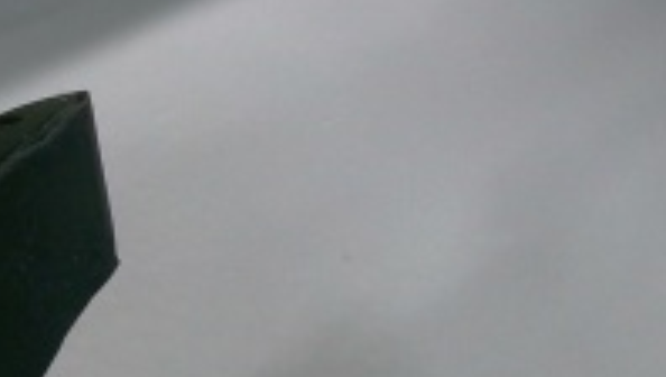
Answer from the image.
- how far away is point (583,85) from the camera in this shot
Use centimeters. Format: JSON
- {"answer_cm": 18.7}
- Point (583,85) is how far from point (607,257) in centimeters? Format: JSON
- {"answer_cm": 5.1}
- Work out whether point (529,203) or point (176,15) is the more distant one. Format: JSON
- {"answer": "point (176,15)"}
